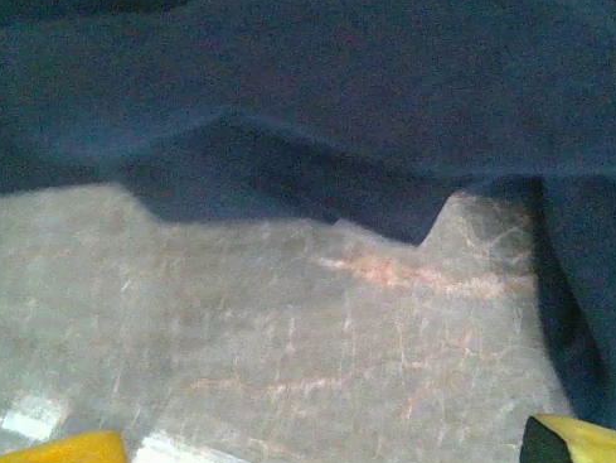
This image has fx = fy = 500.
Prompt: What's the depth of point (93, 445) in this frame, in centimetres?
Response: 8.1 cm

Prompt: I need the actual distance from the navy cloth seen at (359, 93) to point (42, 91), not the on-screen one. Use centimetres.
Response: 8.2 cm

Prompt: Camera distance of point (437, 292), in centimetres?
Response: 19.5 cm

